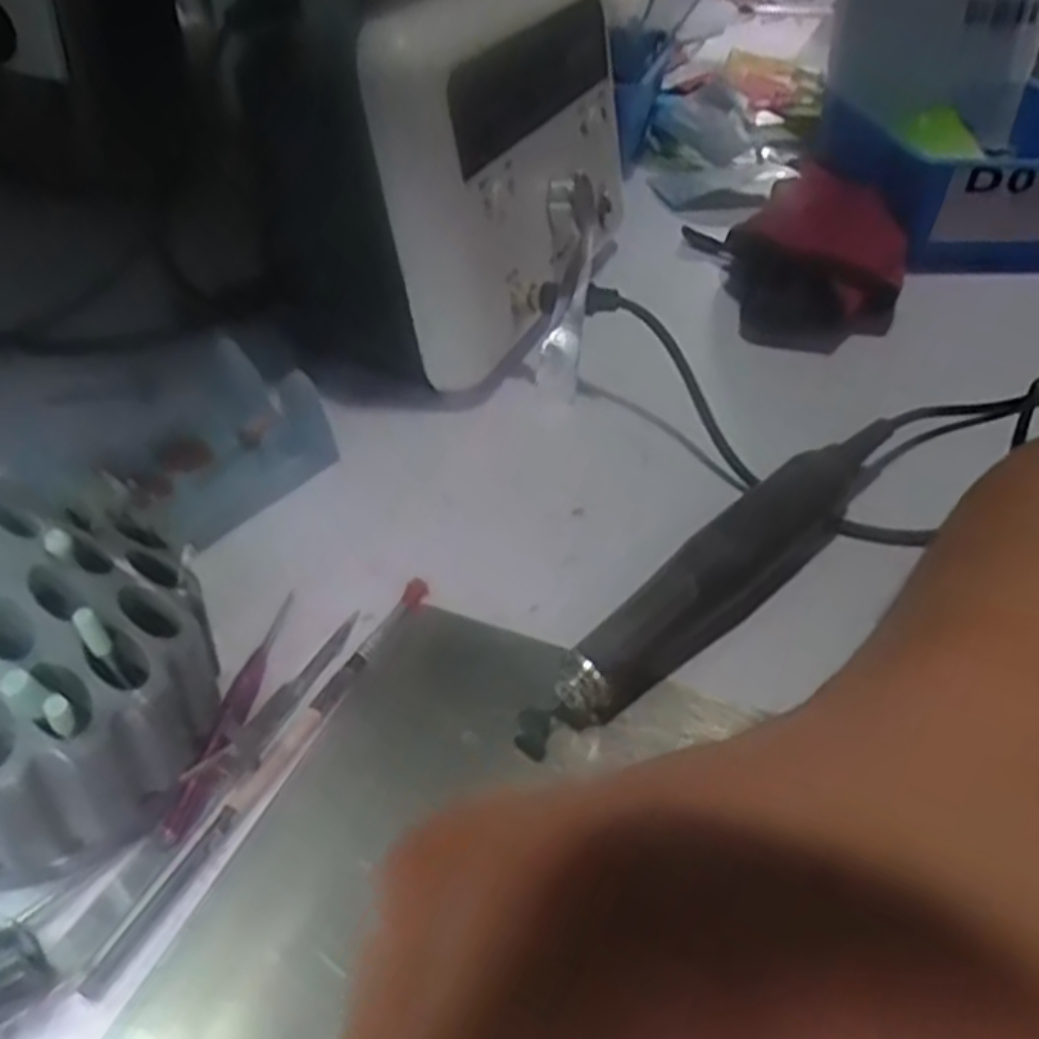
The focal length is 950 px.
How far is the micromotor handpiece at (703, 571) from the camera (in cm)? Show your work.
Endpoints: (516, 748), (895, 423)
Real size ≈ 17.5 cm
Size in the image = √((895 − 516)² + (748 − 423)²) = 499 px
Distance = focal length × real size ÷ size in the image = 950 × 17.5 ÷ 499 = 33.3 cm
